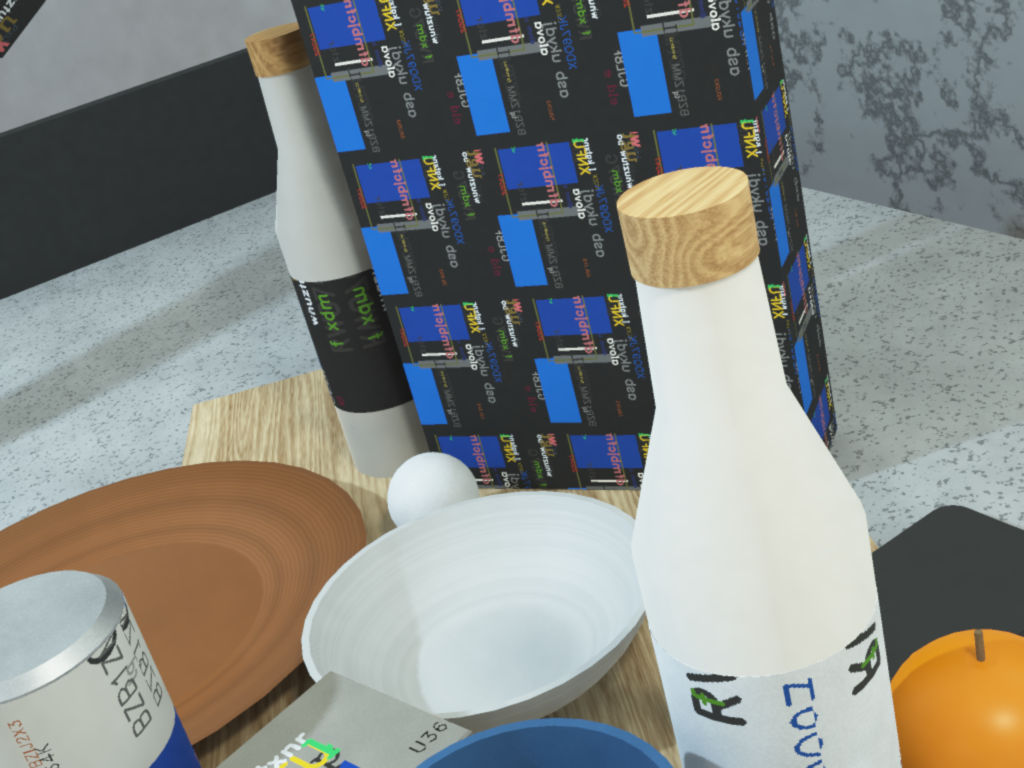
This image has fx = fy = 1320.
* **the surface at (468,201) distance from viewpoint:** 23.0in
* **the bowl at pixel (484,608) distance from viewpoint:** 22.4in
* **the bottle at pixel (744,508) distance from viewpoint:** 12.2in
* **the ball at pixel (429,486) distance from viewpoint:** 23.8in
